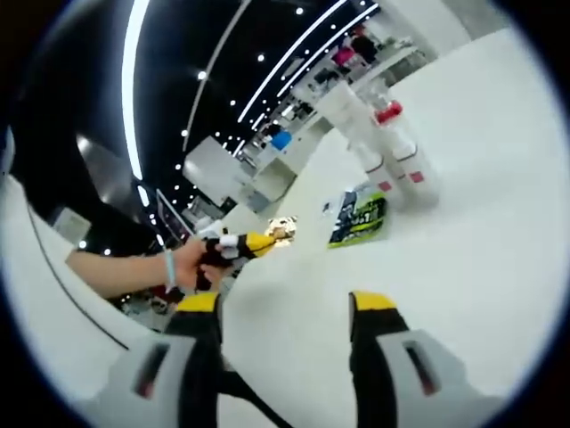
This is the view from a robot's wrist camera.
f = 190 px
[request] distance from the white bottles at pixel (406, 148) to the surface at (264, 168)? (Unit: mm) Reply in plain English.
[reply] Measured point to point, the white bottles at pixel (406, 148) and the surface at (264, 168) are 3536 millimeters apart.
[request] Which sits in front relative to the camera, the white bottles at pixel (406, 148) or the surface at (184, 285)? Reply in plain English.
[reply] Between the white bottles at pixel (406, 148) and the surface at (184, 285), the lens is nearest to the white bottles at pixel (406, 148).
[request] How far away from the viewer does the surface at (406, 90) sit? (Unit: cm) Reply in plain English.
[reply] In this image, the depth of the surface at (406, 90) is roughly 50.3 centimeters.
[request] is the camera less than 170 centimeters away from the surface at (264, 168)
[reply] No.
